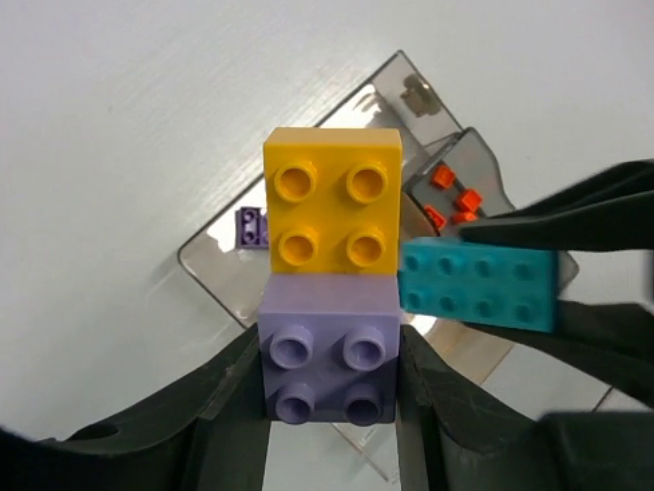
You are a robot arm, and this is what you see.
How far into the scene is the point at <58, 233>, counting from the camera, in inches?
15.2in.
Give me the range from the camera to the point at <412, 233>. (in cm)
44.7cm.
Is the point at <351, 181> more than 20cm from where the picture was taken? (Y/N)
N.
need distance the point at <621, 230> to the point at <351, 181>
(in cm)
9.9cm.
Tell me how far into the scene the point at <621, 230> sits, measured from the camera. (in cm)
16.3cm.
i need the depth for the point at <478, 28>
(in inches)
19.2in.
